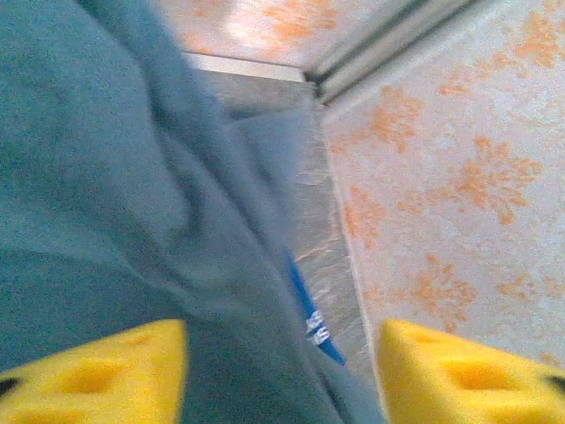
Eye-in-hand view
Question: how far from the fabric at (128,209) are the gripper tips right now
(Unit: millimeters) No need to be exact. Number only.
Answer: 72

